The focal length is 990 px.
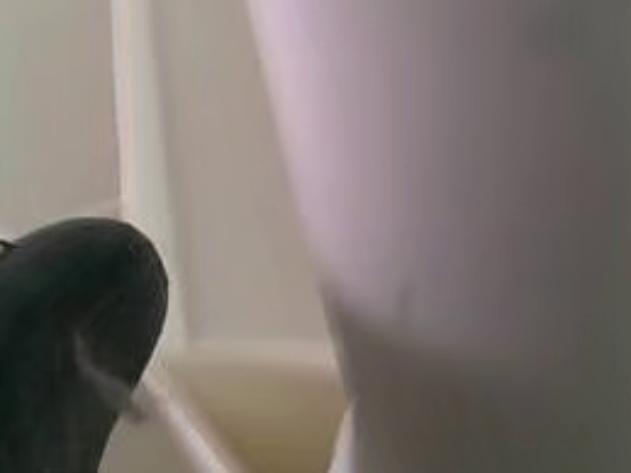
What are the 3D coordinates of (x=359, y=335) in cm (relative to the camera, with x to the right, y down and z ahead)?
(0.3, 0.7, 7.0)

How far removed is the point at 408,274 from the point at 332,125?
0.011 m

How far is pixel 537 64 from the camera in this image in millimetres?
53

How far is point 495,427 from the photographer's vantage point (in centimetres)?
6.6

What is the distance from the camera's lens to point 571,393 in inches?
2.49

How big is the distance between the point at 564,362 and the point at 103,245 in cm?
4.5

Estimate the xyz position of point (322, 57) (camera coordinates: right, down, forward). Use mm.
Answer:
(0, -11, 59)

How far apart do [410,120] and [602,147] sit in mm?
11

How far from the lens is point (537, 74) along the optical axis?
53 mm

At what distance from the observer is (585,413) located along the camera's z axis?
6.4 centimetres

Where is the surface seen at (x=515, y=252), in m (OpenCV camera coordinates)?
(0.012, 0.001, 0.059)

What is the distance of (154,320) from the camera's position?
3.67 inches

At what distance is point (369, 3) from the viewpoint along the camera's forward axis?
54 millimetres

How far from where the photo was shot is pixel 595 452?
66 millimetres

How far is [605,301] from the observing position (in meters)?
0.060
